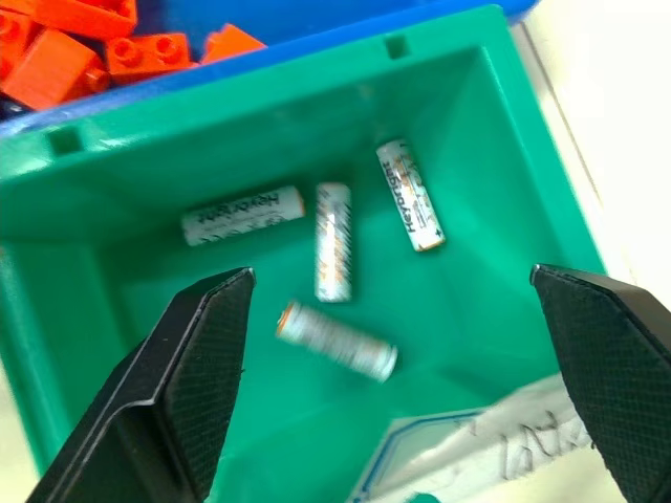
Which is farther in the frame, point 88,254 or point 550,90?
point 550,90

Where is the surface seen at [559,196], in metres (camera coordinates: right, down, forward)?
(0.064, -0.015, 0.115)

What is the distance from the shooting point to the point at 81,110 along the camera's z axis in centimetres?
10.9

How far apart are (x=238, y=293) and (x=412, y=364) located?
11.5 centimetres

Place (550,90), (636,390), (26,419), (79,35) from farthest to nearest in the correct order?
(550,90) → (79,35) → (26,419) → (636,390)

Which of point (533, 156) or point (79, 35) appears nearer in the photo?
point (533, 156)

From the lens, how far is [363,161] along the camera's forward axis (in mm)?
189

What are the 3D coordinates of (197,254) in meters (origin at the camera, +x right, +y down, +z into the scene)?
(-0.057, 0.001, 0.176)

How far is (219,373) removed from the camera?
7.6 cm

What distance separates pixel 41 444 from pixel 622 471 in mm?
140

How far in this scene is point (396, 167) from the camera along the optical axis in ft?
0.59

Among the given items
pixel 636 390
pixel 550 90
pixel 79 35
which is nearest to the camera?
pixel 636 390

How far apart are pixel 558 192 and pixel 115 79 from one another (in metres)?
0.16

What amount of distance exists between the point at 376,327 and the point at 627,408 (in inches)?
4.53

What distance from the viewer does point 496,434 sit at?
0.325 ft

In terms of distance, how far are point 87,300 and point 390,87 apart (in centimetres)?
12.6

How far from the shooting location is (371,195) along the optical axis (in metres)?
0.19

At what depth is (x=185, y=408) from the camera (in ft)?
0.20

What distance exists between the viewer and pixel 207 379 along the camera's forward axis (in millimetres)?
70

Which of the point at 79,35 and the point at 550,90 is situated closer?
the point at 79,35

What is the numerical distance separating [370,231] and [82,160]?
0.12 meters

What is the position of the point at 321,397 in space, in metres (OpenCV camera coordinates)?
(-0.004, 0.063, 0.176)

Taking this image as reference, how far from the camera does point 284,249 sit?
18.1 centimetres
